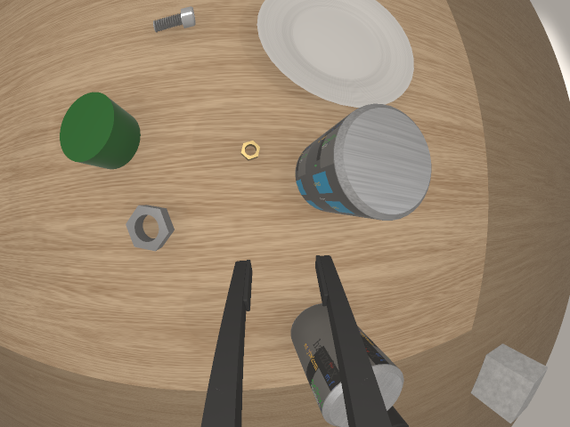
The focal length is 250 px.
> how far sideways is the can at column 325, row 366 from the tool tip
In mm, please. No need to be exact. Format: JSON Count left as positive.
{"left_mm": -29}
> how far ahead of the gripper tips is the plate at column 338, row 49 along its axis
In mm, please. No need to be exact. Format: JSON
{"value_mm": 197}
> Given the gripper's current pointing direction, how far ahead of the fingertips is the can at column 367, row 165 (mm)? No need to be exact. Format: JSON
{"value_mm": 25}
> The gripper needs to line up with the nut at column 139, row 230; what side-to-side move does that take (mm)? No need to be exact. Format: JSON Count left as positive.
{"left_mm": 133}
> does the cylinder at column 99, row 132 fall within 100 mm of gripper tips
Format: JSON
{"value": false}
